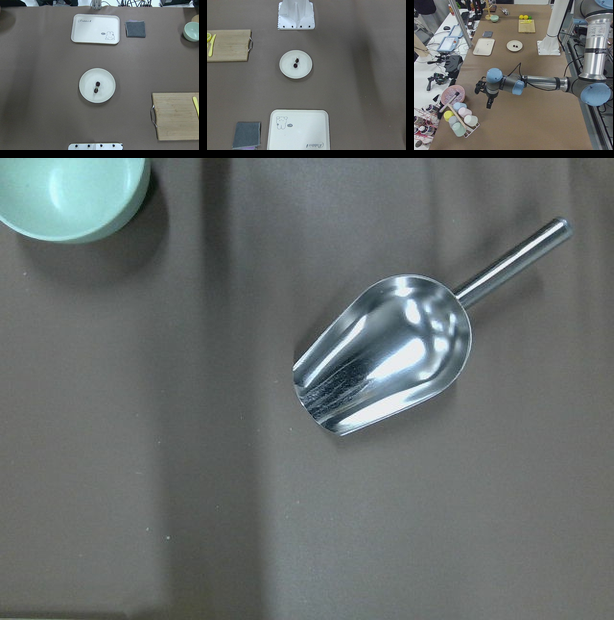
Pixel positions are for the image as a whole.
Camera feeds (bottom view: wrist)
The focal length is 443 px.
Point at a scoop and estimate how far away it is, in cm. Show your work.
Pixel: (389, 356)
Edge pixels: (396, 276), (471, 351)
Apparent span = sqrt((471 - 396)^2 + (351 - 276)^2) = 106 px
Physical span ≈ 8.0 cm
Depth = focal length * physical span / apparent span = 443 * 8.0 / 106 = 33.4 cm
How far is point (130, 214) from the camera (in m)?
0.357
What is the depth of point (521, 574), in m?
0.377
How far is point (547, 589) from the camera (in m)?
0.377
